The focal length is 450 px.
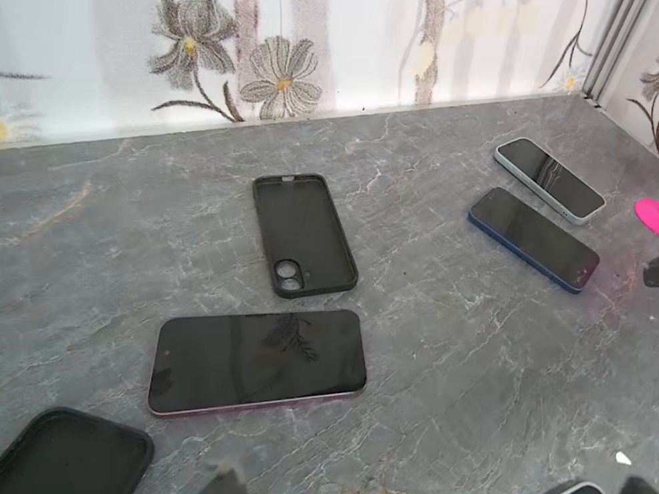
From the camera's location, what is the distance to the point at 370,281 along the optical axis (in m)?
0.417

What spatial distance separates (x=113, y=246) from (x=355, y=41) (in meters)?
0.368

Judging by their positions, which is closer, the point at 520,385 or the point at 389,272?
the point at 520,385

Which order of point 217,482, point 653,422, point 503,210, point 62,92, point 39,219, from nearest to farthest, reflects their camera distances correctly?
point 217,482, point 653,422, point 39,219, point 503,210, point 62,92

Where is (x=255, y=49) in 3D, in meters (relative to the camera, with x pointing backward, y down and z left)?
(-0.559, -0.219, 0.079)

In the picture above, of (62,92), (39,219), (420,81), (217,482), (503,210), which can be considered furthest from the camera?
(420,81)

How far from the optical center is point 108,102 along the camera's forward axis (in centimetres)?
54.7

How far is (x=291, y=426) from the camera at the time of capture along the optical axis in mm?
330

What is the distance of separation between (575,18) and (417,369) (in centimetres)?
66.2

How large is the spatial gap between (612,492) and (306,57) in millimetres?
541

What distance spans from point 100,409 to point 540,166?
514 mm

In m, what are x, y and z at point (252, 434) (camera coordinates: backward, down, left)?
(-0.326, 0.119, 0.047)

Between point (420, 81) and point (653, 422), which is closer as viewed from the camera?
point (653, 422)

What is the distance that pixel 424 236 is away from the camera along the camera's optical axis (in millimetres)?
461

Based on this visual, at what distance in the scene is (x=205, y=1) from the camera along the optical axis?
51.2 centimetres

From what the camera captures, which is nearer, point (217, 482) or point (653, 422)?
point (217, 482)

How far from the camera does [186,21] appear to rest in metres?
0.519

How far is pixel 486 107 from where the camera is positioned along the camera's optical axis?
0.659 metres

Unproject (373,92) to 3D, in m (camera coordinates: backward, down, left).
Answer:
(-0.647, -0.209, -0.069)

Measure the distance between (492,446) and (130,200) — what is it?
0.379m

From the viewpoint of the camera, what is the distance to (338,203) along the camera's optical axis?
485 millimetres

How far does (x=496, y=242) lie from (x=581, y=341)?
0.429 ft

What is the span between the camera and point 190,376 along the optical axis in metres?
0.342
